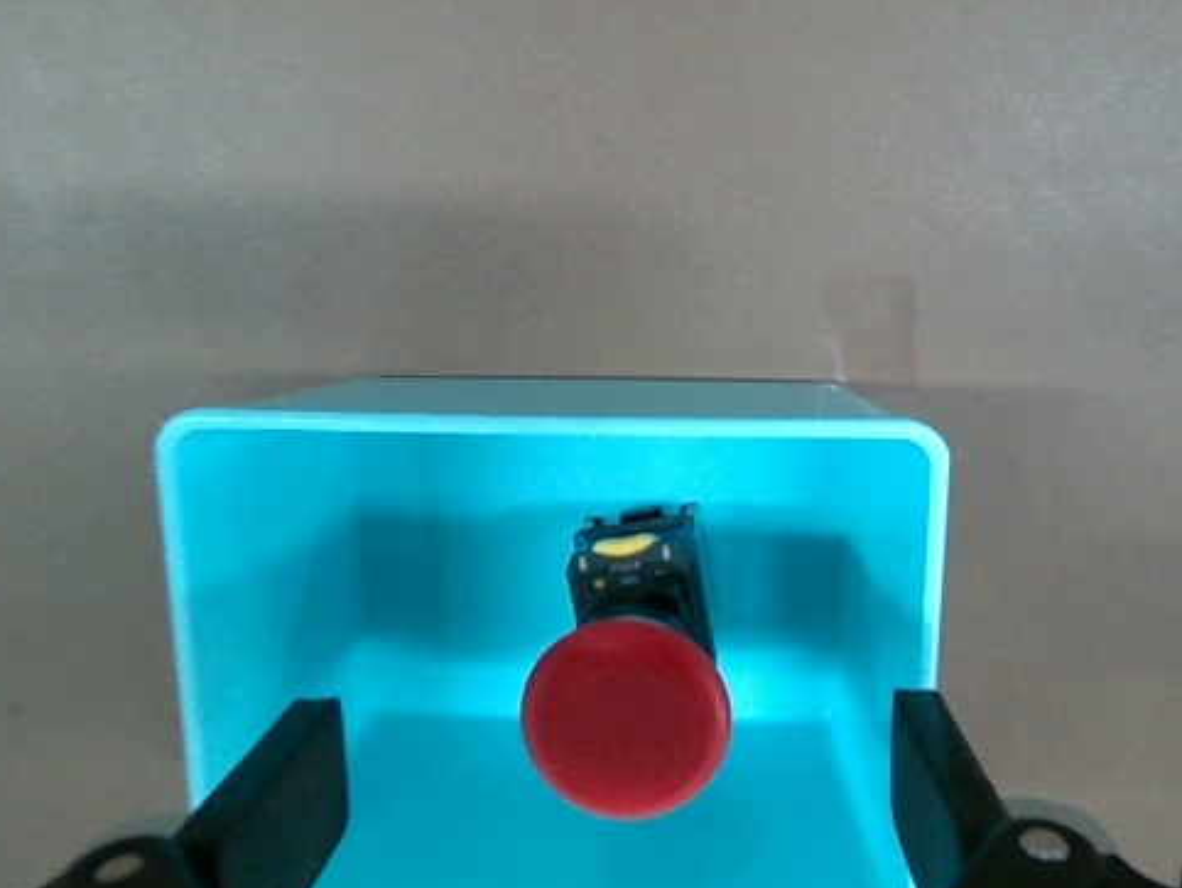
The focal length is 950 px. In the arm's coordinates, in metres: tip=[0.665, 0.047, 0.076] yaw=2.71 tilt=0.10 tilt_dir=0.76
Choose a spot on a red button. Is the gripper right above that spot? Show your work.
Red button: at (624, 712)
Where the gripper would land: (624, 707)
Error right in the picture: about 0.000 m
Error up in the picture: about -0.001 m
Picture right, in the arm's axes = (cos(yaw), sin(yaw)) = (cos(2.71), sin(2.71)) = (-0.908, 0.418)
Picture up, in the arm's axes = (-sin(yaw), cos(yaw)) = (-0.418, -0.908)
Move = error right * picture right + error up * picture up = 0.000 * (-0.908, 0.418) + (-0.001) * (-0.418, -0.908) = (0.000, 0.001) m
New position = tip + move = (0.665, 0.047) + (0.000, 0.001) = (0.665, 0.048) m
Length of the move = sqrt(0.000^2 + 0.001^2) = 0.001 m
Lined up (within 0.02 m)? 0.001 < 0.02, so yes
